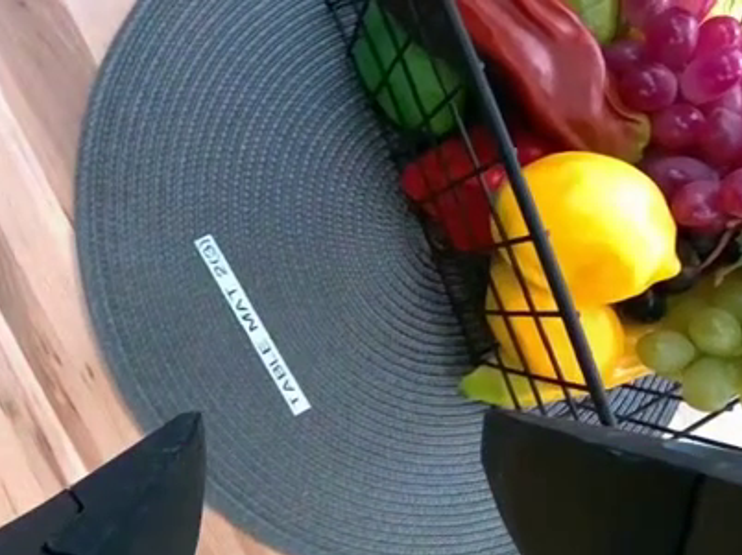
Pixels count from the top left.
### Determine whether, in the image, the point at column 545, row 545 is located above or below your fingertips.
below

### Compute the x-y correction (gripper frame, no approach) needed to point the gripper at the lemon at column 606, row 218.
right: 9.9 centimetres; up: 2.0 centimetres

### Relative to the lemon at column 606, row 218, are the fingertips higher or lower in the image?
lower

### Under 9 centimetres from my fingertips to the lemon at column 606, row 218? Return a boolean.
false

